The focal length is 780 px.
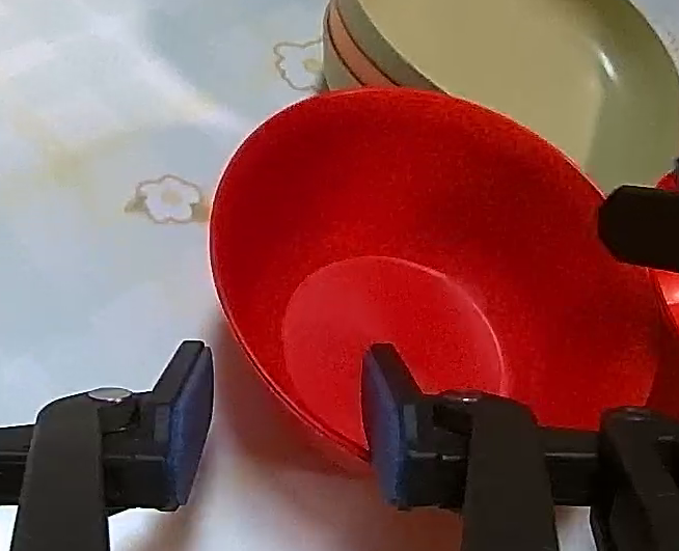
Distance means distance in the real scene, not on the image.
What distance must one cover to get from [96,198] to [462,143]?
112 mm

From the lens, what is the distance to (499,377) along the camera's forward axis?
0.705 feet

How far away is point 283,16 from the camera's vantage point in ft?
1.022

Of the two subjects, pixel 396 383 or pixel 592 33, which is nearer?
pixel 396 383

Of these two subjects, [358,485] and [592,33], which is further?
[592,33]

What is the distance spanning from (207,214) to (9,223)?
61 millimetres

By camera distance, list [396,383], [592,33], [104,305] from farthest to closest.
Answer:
[592,33] > [104,305] > [396,383]

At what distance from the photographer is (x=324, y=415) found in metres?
0.199

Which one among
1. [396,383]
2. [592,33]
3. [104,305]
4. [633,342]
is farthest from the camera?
[592,33]

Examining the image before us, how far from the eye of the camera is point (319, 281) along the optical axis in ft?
0.702

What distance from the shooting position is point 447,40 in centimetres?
30.2

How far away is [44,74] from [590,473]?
0.230m

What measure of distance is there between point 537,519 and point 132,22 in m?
0.261

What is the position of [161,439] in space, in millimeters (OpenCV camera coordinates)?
(-24, 23, 104)

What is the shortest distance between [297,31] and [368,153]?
12.1 cm

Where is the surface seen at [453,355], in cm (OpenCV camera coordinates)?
(3.2, 2.3, 21.5)

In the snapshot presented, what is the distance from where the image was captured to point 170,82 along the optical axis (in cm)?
26.9

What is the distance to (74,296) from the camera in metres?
0.209

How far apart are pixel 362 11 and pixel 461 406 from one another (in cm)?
15.3

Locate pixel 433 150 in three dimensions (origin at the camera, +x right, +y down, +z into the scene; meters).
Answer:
(0.026, -0.034, 0.213)

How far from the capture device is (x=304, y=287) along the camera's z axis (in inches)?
8.33

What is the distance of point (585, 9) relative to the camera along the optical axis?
1.060 feet

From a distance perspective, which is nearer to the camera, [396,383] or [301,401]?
[396,383]
